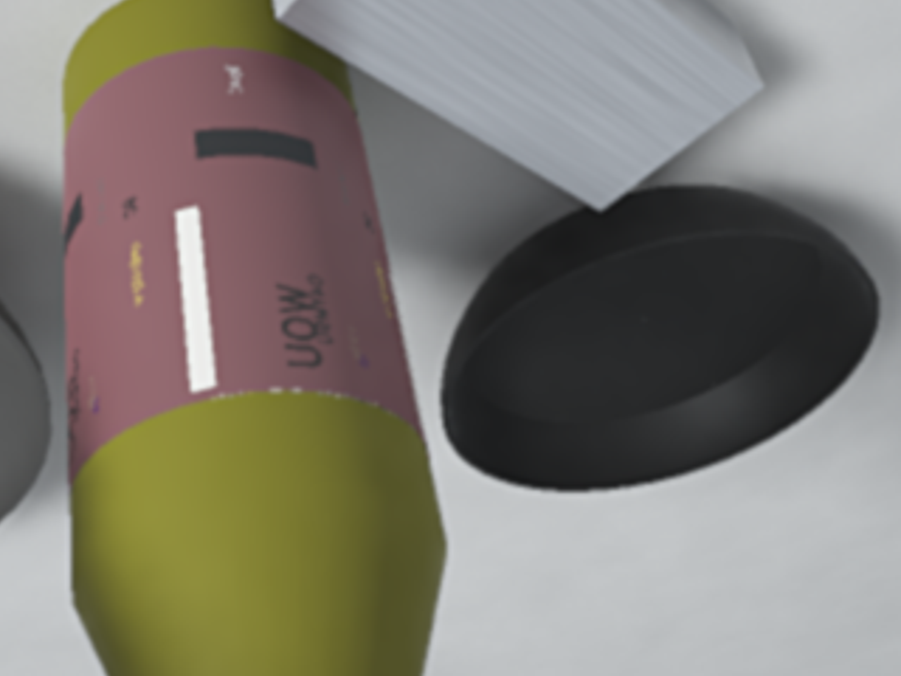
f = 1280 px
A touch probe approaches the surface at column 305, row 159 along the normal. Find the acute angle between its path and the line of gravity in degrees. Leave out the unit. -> 90
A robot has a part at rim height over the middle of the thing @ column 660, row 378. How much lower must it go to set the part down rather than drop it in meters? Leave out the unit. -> 0.015
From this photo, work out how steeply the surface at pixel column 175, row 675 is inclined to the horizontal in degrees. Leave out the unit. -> 69
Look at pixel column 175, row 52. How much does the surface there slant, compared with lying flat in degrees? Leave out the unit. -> 89
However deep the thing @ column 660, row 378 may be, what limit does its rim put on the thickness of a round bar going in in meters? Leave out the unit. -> 0.087
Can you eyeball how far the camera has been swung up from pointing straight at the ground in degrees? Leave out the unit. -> 55
